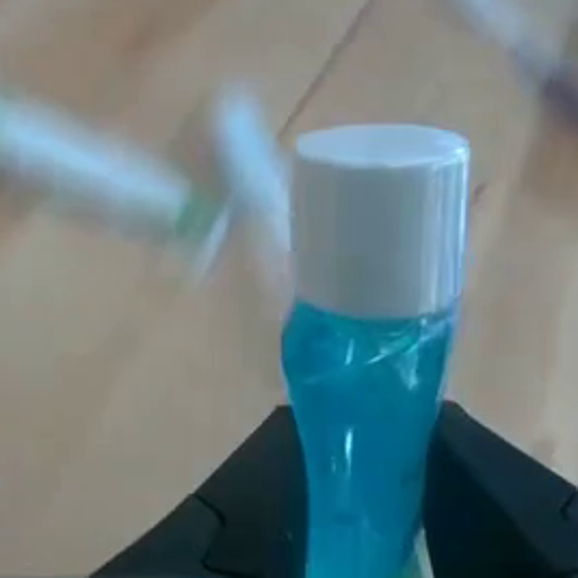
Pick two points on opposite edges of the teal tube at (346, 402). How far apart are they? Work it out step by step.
Real span: about 2.0 cm
Opposite edges: (288, 399), (437, 409)
Span in pixels = sqrt((437 - 288)^2 + (409 - 399)^2) = 149 px
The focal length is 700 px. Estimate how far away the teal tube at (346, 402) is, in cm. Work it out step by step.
Depth = focal length * real span / span in pixels = 700 * 2.0 / 149 = 9.4 cm
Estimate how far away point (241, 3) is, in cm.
24.6
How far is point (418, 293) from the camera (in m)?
0.085
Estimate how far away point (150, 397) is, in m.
0.185
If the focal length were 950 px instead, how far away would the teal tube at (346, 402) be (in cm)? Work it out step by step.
Depth = focal length * real span / span in pixels = 950 * 2.0 / 149 = 12.8 cm
